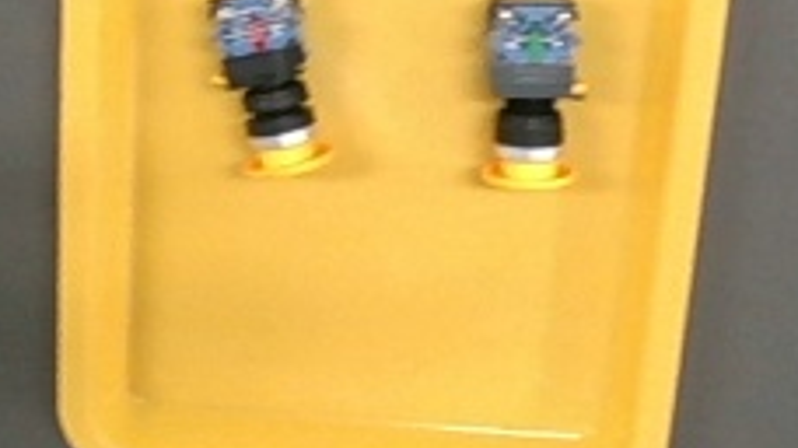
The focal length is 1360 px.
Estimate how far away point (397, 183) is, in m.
0.58
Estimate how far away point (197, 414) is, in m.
0.61
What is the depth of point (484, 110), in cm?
57.5
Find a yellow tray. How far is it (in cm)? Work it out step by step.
Location: (369, 330)
Endpoints: (63, 87), (709, 135)
Size in pixels = sqrt((709 - 63)^2 + (135 - 87)^2) = 648 px
True size ≈ 26.5 cm
Depth = focal length * true size / size in pixels = 1360 * 26.5 / 648 = 55.6 cm
